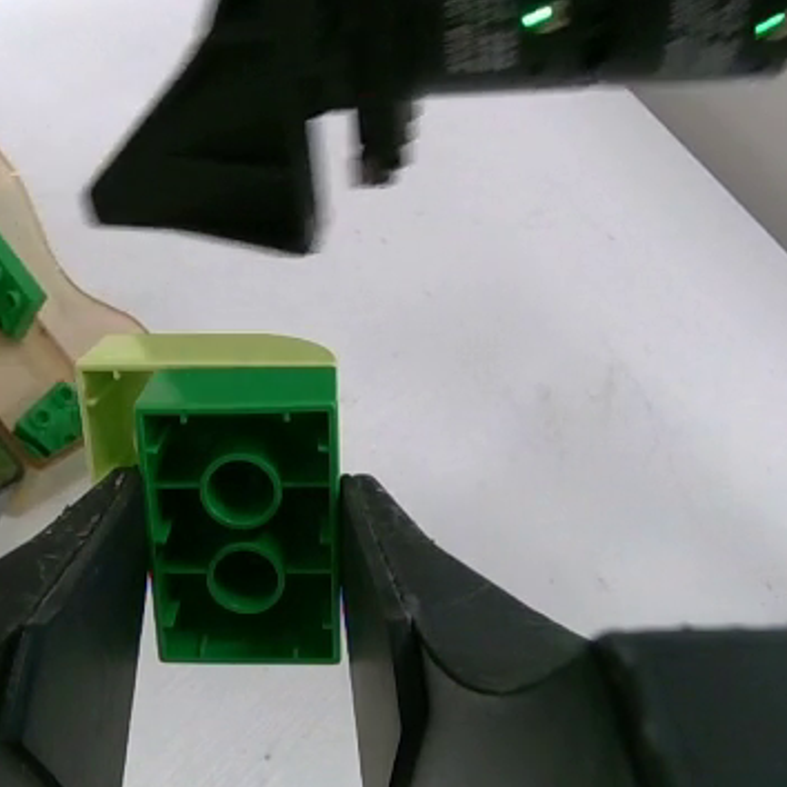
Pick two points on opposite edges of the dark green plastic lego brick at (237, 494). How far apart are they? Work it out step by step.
Real size: about 5.0 cm
Opposite edges: (235, 369), (240, 660)
Size in the image = sqrt((240 - 235)^2 + (660 - 369)^2) = 291 px
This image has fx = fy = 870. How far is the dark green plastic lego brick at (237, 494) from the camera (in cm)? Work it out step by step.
Depth = focal length * real size / size in the image = 870 * 5.0 / 291 = 14.9 cm
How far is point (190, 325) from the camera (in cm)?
46.8
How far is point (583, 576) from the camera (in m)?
0.490
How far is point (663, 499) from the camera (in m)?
0.543
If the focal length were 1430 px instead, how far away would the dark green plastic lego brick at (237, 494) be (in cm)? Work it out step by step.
Depth = focal length * real size / size in the image = 1430 * 5.0 / 291 = 24.6 cm
